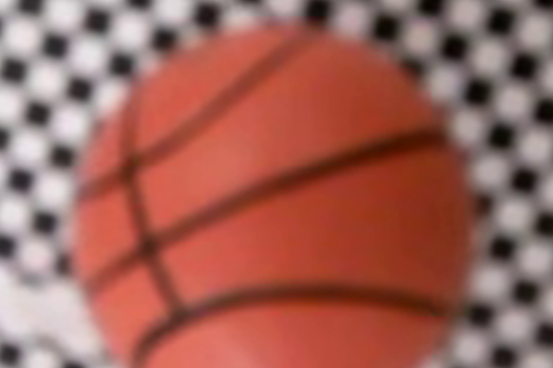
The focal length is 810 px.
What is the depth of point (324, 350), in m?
0.095
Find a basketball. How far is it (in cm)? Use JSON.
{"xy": [280, 226], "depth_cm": 9.3}
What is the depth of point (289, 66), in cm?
10.1
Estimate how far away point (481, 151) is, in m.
0.150
